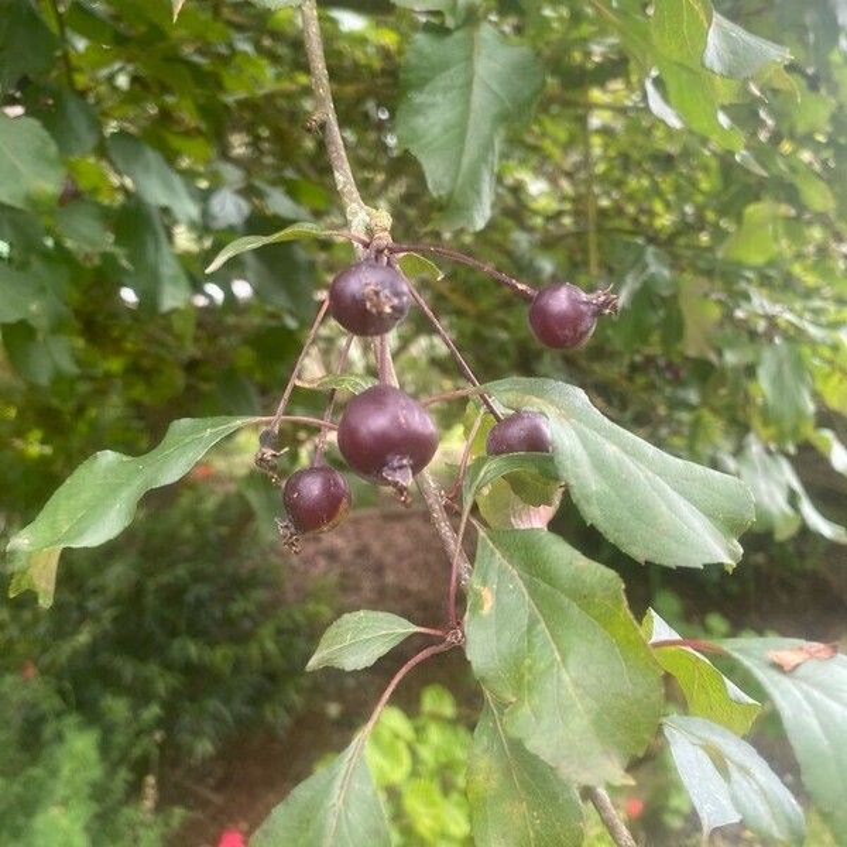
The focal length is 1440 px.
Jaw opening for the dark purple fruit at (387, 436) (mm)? It measures about 16 millimeters.
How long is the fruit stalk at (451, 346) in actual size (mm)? Somewhere around 35 millimeters.
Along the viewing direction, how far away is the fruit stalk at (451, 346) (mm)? Somewhere near 255 millimeters.
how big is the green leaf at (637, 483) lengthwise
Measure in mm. Best guess, 51 millimeters.
